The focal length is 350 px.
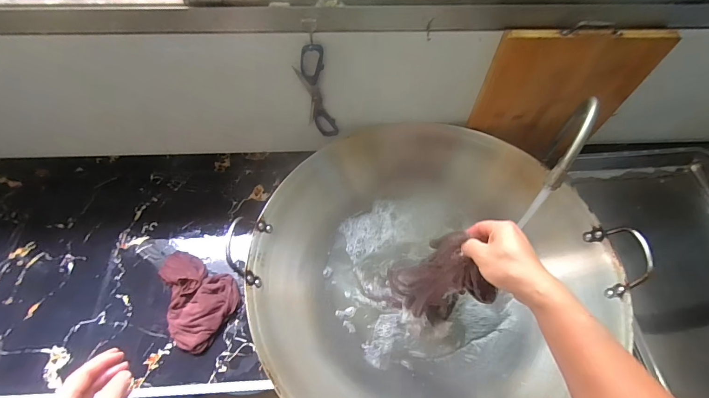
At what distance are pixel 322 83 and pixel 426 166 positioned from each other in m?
0.28

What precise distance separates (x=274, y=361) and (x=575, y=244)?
1.776 feet

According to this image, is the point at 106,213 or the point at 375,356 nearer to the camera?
the point at 375,356

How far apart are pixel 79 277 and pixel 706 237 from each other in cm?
131.2

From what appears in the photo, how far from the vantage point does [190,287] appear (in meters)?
0.67

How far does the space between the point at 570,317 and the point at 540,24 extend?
41.7 centimetres

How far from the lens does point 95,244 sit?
706 millimetres

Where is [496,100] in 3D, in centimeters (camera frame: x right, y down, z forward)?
(26.4, -18.3, 63.8)

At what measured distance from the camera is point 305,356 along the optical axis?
547mm

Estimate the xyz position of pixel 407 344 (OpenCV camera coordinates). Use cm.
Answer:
(9.4, 26.0, 61.9)

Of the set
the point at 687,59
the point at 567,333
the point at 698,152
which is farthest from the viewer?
the point at 698,152

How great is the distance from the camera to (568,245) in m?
0.62

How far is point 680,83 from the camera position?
69.8 cm

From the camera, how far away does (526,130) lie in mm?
688

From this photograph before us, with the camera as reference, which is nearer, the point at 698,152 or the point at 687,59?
the point at 687,59

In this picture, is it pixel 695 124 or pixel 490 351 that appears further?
pixel 695 124

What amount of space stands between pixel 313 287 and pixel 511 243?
372mm

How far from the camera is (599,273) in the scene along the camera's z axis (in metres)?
0.57

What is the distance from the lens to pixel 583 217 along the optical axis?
0.61 meters

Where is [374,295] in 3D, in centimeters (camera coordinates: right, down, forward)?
(3.8, 18.3, 66.1)

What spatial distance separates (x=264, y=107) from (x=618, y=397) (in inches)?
36.29

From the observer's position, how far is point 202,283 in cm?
67.6

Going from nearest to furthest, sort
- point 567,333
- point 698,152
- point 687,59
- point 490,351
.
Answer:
point 567,333 → point 490,351 → point 687,59 → point 698,152
